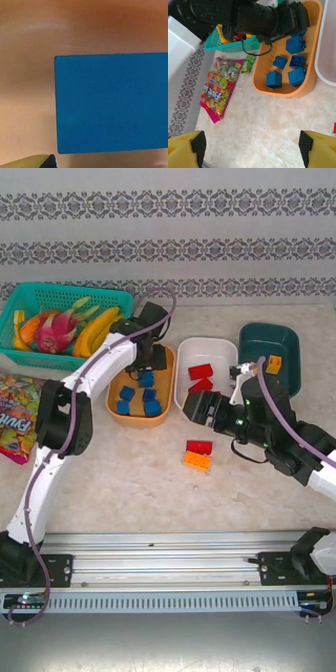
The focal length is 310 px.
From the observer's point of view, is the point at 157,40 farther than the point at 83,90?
Yes

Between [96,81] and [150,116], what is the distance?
0.80 inches

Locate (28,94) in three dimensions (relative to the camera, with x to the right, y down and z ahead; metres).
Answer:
(-0.022, 0.004, 0.131)

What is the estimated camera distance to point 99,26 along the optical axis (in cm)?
12.4

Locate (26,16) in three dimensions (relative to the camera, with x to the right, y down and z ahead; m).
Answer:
(-0.022, -0.026, 0.123)

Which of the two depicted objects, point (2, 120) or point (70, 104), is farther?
point (2, 120)

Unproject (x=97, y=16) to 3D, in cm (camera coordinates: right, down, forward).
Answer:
(0.5, -2.6, 11.8)

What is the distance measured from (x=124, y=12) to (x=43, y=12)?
0.032 meters

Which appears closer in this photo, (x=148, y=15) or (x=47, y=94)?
(x=148, y=15)

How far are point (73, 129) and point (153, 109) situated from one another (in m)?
0.026

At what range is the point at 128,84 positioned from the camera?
0.096 meters

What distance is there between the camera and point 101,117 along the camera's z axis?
98mm

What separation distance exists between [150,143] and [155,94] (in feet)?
0.052

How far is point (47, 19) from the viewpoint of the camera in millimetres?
125

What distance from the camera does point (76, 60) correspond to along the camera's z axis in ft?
0.319

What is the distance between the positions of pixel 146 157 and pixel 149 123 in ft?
0.126

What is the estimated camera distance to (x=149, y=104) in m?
0.096

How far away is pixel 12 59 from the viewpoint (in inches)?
5.12

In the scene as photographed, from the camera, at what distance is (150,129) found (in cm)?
9.6

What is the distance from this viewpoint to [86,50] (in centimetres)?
12.7
